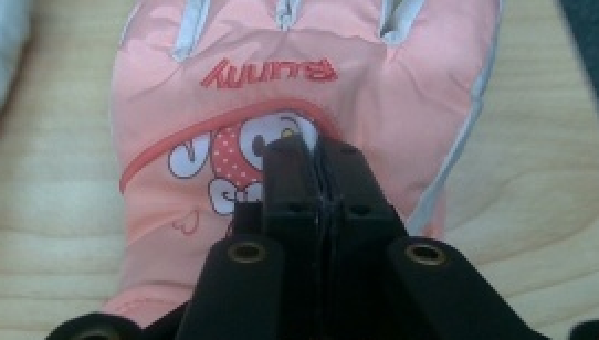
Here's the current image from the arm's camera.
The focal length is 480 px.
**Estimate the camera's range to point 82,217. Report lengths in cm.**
roughly 15.1 cm

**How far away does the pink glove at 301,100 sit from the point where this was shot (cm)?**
roughly 11.6 cm

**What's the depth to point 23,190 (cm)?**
roughly 15.3 cm

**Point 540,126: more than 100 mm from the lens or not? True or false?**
true

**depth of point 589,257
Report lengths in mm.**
roughly 160 mm

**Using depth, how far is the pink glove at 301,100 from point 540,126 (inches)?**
roughly 4.2 in

